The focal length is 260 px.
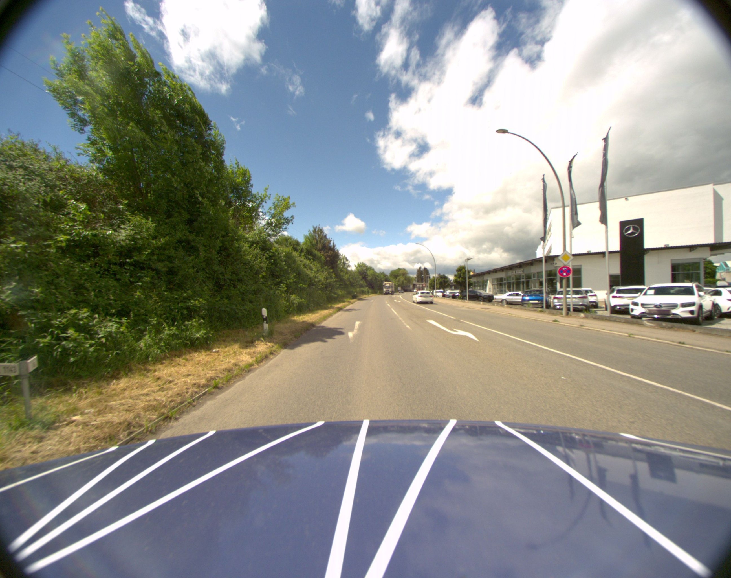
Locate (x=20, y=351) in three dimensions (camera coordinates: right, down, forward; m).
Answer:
(-5.31, 0.91, 3.93)

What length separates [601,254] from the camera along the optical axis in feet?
92.4

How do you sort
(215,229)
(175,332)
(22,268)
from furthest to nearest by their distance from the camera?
(215,229) > (175,332) > (22,268)

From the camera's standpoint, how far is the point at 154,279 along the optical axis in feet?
24.4

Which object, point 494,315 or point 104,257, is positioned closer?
point 104,257

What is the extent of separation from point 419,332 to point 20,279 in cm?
975

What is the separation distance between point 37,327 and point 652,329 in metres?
16.6

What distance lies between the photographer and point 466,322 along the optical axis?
13.0 m

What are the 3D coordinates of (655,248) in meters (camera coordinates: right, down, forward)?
(29.16, -4.40, 25.94)

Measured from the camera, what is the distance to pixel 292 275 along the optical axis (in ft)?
59.0

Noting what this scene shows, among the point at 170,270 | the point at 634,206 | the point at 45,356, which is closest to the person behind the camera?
the point at 45,356

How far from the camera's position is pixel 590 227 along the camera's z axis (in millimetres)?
28576

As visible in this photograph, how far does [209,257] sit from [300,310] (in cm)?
671

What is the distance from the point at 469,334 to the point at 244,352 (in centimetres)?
750

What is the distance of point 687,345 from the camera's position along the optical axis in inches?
286

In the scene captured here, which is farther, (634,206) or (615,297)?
(634,206)

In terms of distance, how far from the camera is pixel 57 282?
486 cm

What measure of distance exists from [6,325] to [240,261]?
7881mm

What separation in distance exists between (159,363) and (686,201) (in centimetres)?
4156

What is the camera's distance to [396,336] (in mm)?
9202

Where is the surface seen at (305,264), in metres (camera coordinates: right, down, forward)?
(-5.87, -2.62, 24.40)

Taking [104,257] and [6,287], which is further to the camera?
[104,257]

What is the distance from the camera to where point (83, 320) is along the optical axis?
5036mm
